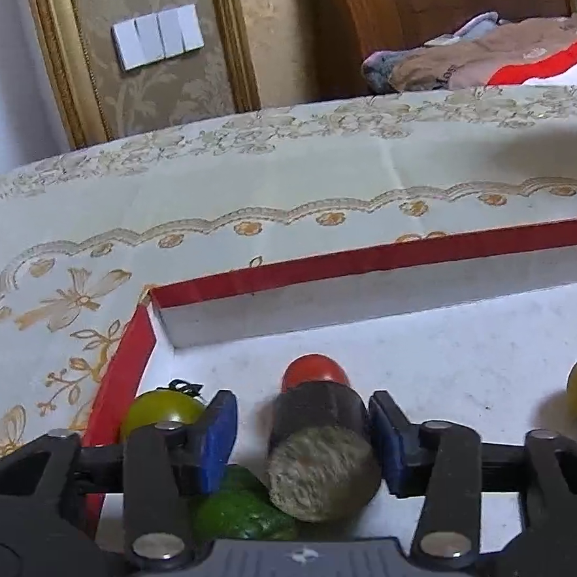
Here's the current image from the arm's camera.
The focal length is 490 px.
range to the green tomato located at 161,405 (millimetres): 151
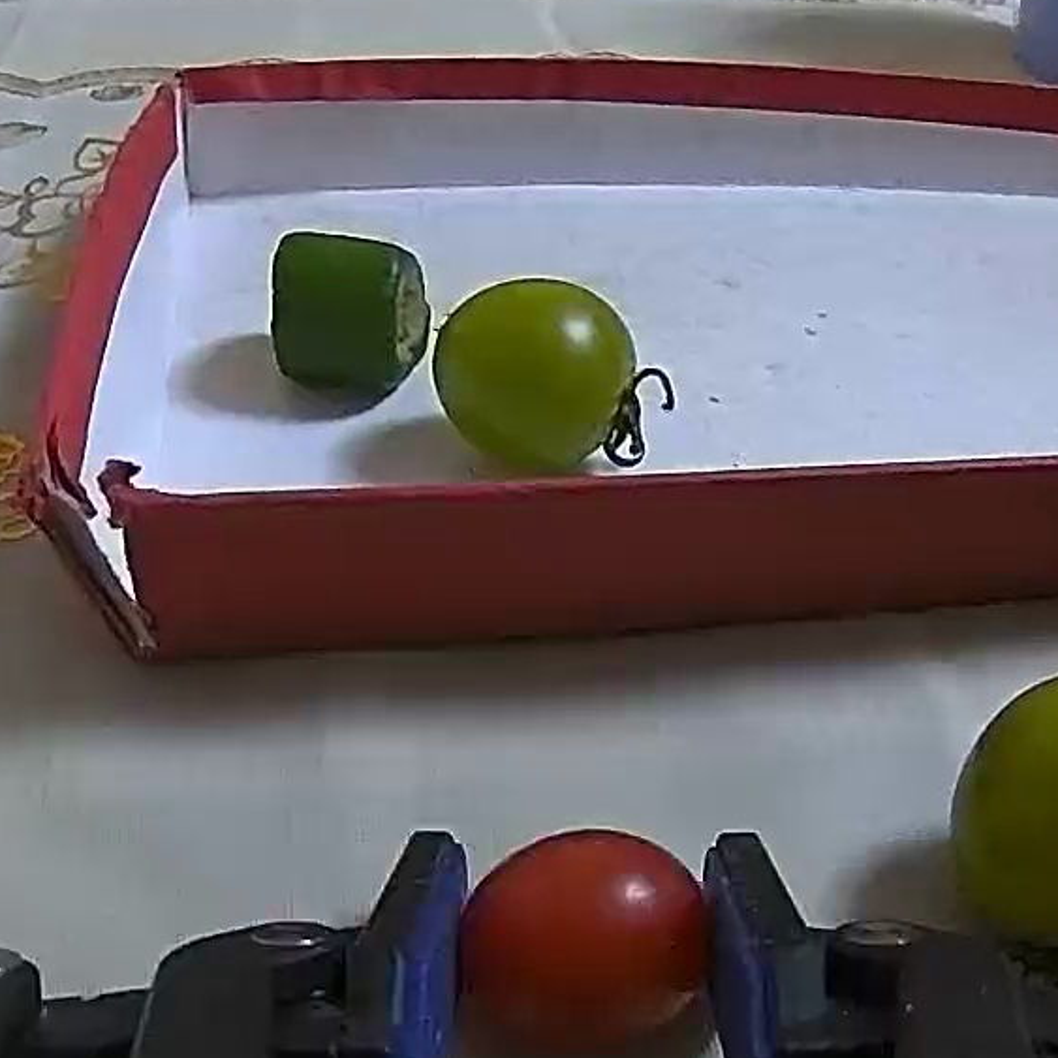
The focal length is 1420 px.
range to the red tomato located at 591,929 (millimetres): 133
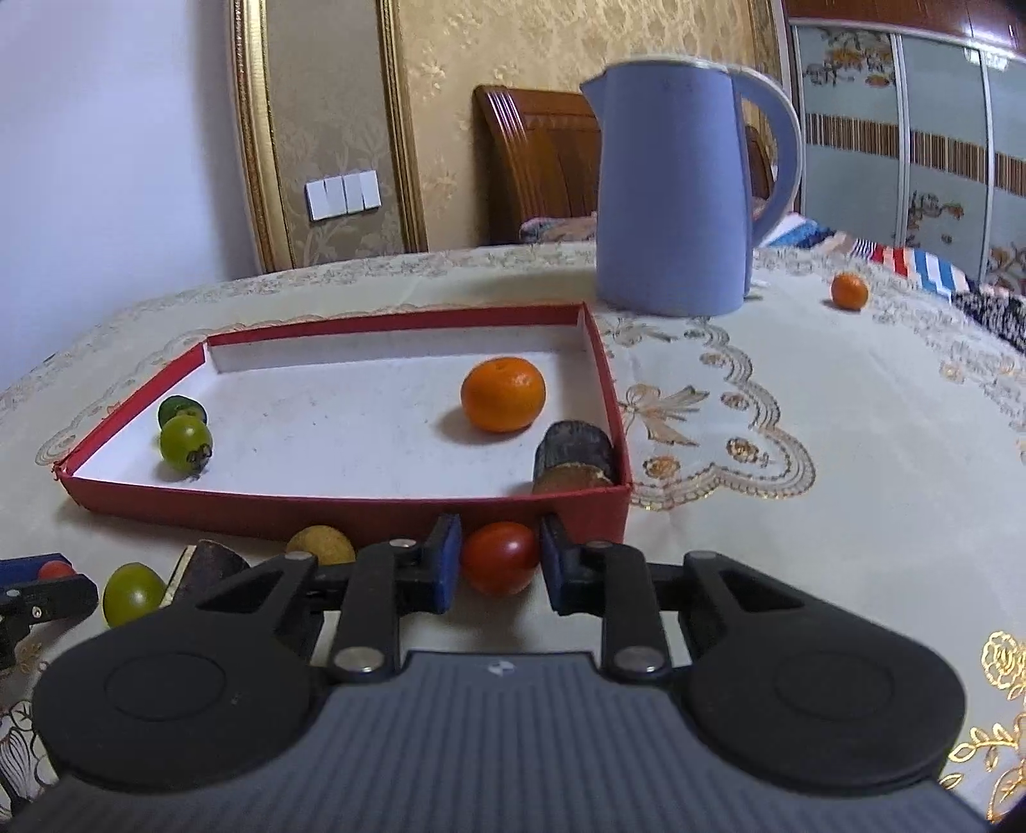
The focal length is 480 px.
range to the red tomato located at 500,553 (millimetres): 132
